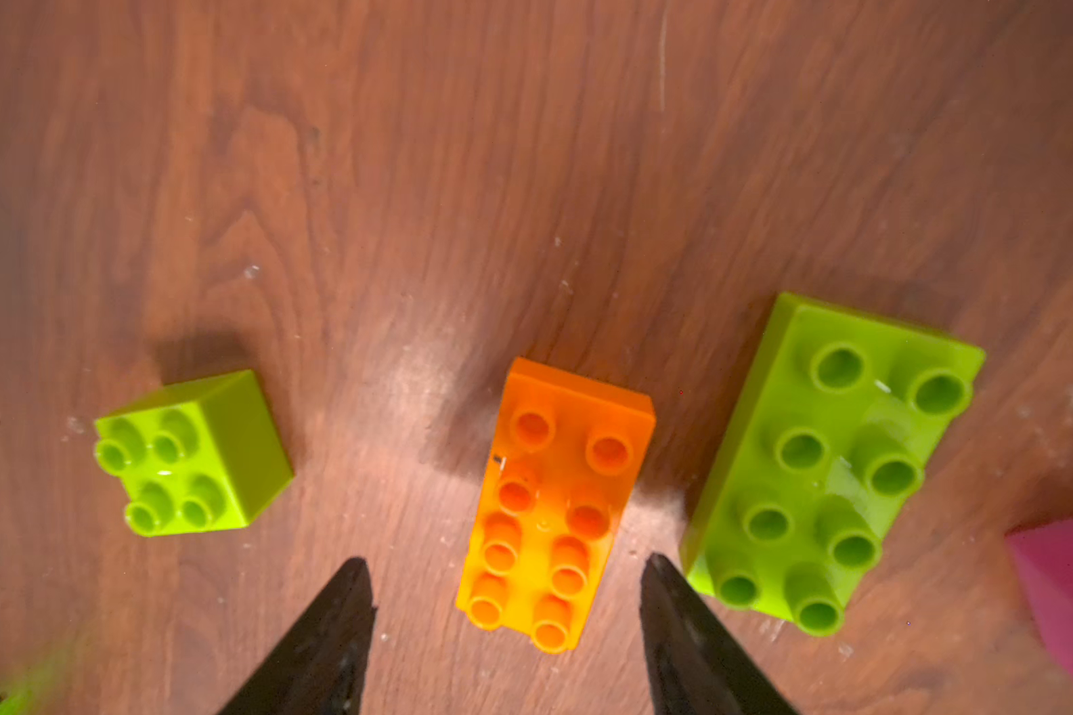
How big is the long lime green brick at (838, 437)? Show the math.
True size ≈ 6.2 cm
Opposite edges: (770, 614), (885, 319)
Size in the image = √((885 − 770)² + (614 − 319)²) = 317 px
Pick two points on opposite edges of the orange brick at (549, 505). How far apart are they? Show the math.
True size ≈ 5.9 cm
Opposite edges: (513, 629), (587, 379)
Size in the image = √((587 − 513)² + (629 − 379)²) = 261 px
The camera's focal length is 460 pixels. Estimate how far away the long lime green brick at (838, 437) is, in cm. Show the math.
Distance = focal length × true size ÷ size in the image = 460 × 6.2 ÷ 317 = 9.0 cm
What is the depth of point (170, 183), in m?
0.11
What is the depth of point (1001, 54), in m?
0.07
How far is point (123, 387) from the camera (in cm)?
12.9
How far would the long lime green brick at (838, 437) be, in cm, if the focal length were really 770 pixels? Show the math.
Distance = focal length × true size ÷ size in the image = 770 × 6.2 ÷ 317 = 15.1 cm
